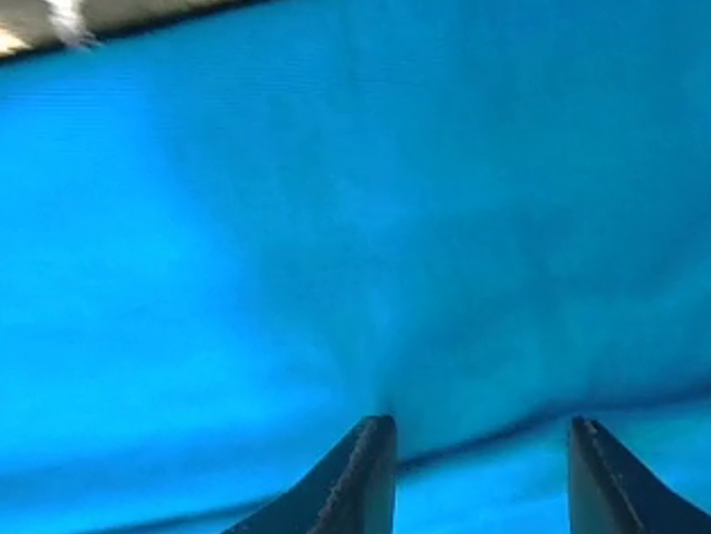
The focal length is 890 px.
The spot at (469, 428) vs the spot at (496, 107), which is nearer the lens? The spot at (496, 107)
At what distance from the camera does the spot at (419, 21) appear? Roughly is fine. About 12 centimetres
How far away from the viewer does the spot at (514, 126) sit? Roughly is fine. About 12 centimetres
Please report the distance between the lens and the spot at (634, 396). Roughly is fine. About 14 centimetres
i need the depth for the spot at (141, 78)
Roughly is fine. About 13 centimetres
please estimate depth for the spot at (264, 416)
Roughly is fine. About 16 centimetres
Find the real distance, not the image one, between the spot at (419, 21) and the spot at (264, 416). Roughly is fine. About 7 centimetres
